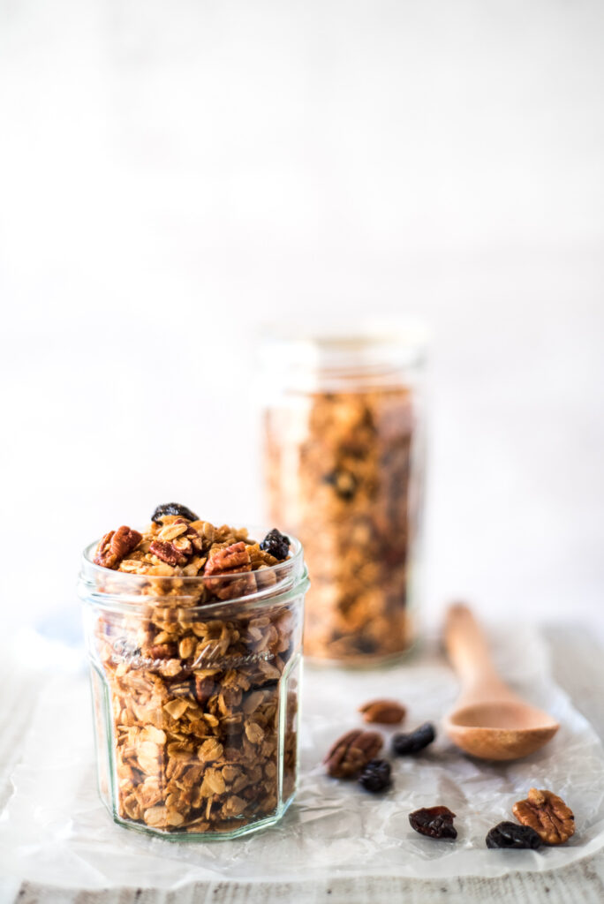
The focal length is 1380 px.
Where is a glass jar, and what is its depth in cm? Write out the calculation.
Pixel: (349, 482)
Opposite edges: (338, 335), (366, 664)
Apparent span = sqrt((366 - 338)^2 + (664 - 335)^2) = 330 px
Actual span: about 14.9 cm
Depth = focal length * actual span / apparent span = 1380 * 14.9 / 330 = 62.3 cm
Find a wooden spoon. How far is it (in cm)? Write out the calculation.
Pixel: (488, 699)
Opposite edges: (447, 613), (517, 758)
Apparent span = sqrt((517 - 447)^2 + (758 - 613)^2) = 161 px
Actual span: about 6.4 cm
Depth = focal length * actual span / apparent span = 1380 * 6.4 / 161 = 54.9 cm
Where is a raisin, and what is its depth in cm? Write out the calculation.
Pixel: (513, 836)
Opposite edges: (486, 835), (539, 838)
Apparent span = sqrt((539 - 486)^2 + (838 - 835)^2) = 53 px
Actual span: about 1.8 cm
Depth = focal length * actual span / apparent span = 1380 * 1.8 / 53 = 46.9 cm
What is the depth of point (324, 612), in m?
0.623
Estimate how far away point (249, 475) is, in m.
0.790
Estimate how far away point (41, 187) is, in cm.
73.8
